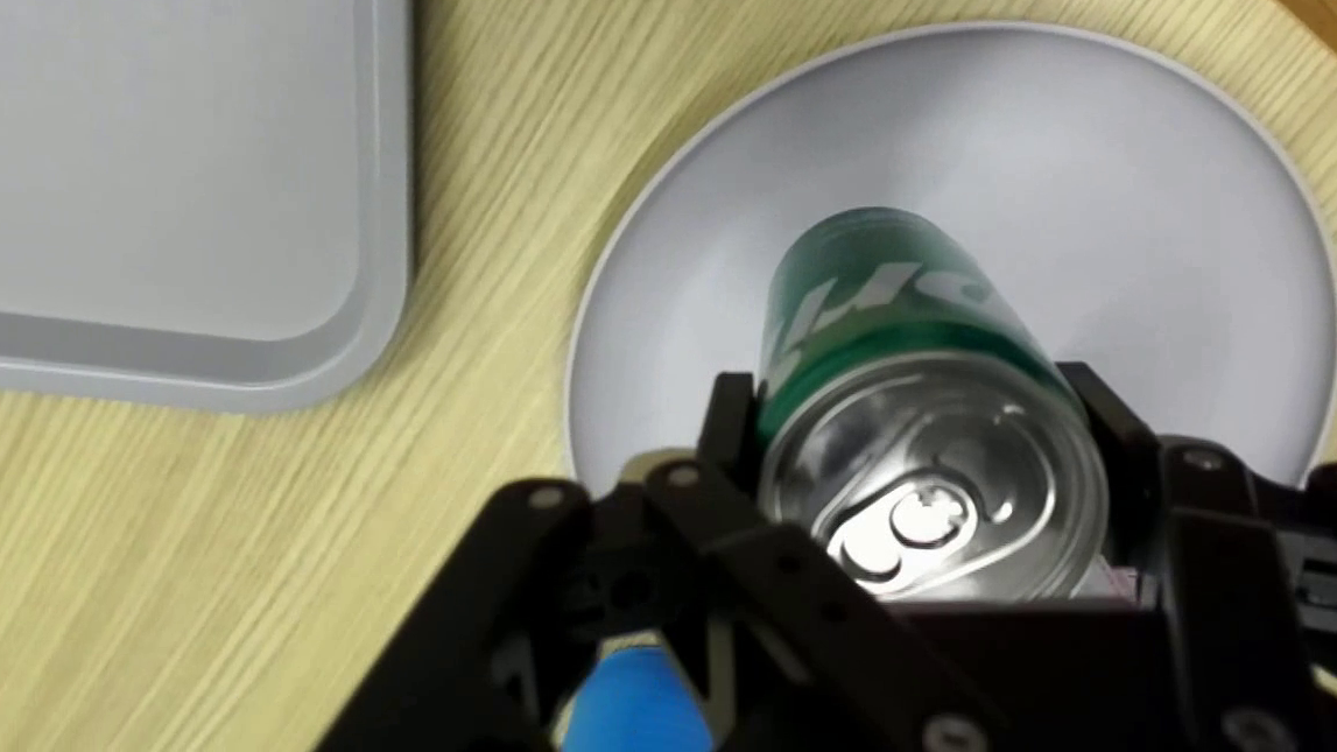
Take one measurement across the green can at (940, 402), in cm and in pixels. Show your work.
True size ≈ 5.2 cm
Edge pixels: (759, 402), (1081, 402)
Size in the image = 1081 − 759 = 322 px
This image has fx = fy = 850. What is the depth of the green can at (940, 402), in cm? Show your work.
Depth = focal length × true size ÷ size in the image = 850 × 5.2 ÷ 322 = 13.7 cm
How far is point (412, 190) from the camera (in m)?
0.258
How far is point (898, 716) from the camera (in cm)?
7.1
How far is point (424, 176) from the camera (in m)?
0.271
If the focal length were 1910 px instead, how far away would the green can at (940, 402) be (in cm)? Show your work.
Depth = focal length × true size ÷ size in the image = 1910 × 5.2 ÷ 322 = 30.8 cm
